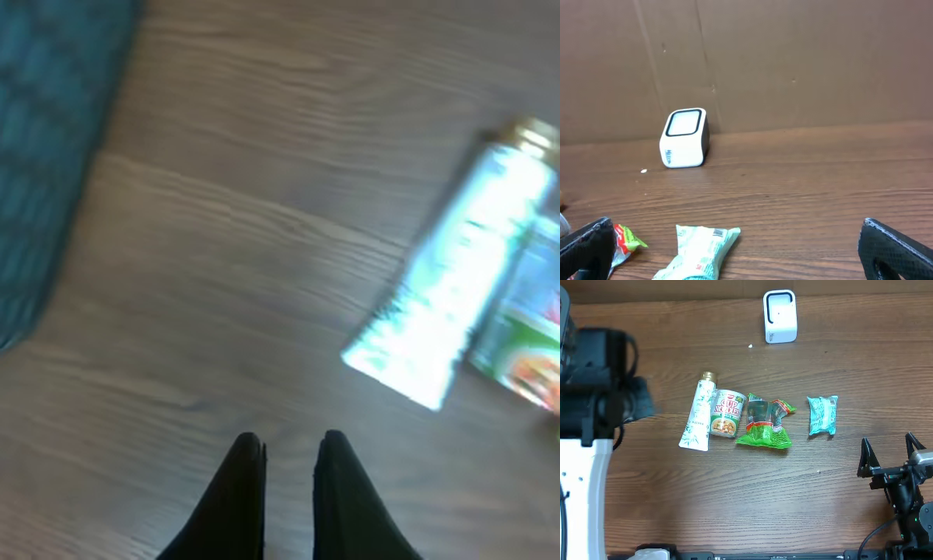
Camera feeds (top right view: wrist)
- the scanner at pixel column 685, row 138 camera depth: 19.9 inches.
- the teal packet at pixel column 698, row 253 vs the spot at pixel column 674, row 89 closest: The teal packet at pixel column 698, row 253.
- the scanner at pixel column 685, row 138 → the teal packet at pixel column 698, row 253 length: 10.8 inches.
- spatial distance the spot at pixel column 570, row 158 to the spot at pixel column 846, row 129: 27.5 inches.
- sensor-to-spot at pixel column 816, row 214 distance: 14.1 inches.
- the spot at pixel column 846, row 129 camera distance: 23.1 inches.
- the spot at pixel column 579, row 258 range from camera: 2.9 inches.
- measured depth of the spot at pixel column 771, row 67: 22.6 inches.
